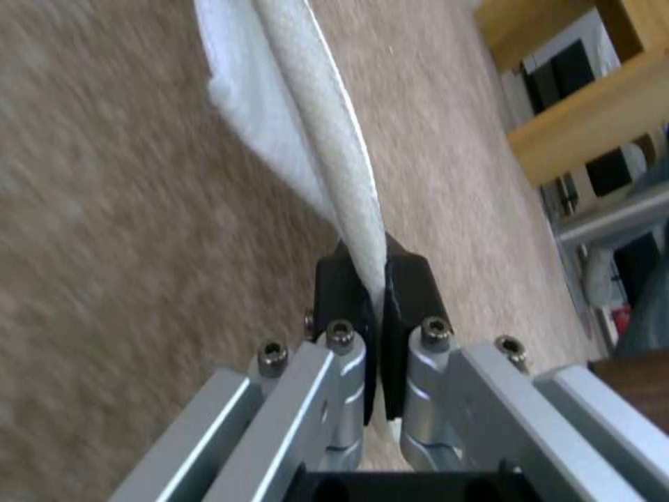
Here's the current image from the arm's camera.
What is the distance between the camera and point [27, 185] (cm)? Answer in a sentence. The camera sees point [27, 185] at a depth of 8 cm.
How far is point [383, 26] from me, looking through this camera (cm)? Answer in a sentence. Point [383, 26] sits 32 cm from the camera.
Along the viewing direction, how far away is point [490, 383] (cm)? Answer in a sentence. In this image, the depth of point [490, 383] is roughly 7 cm.
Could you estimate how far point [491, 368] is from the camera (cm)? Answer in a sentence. The z-distance from the camera to point [491, 368] is 7 cm.
